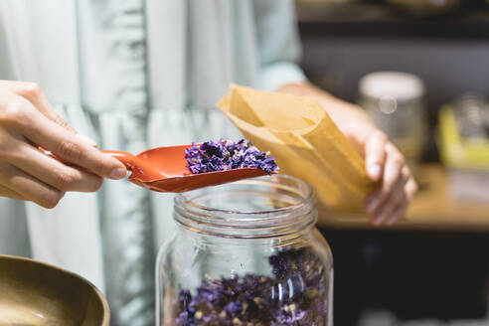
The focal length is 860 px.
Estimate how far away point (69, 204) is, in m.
0.843
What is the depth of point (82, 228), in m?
0.851
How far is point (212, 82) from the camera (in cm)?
91.8
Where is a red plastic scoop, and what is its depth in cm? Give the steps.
Pixel: (174, 171)
Endpoints: (102, 151), (265, 173)
Span in the image = sqrt((265 - 102)^2 + (173 - 151)^2) = 164 px
Actual span ≈ 12.9 cm
Depth = focal length * actual span / span in the image = 860 * 12.9 / 164 = 67.6 cm
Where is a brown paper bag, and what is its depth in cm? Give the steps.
Pixel: (301, 142)
Endpoints: (232, 86), (365, 194)
Span in the image = sqrt((365 - 232)^2 + (194 - 86)^2) = 171 px
Actual span ≈ 14.7 cm
Depth = focal length * actual span / span in the image = 860 * 14.7 / 171 = 73.9 cm
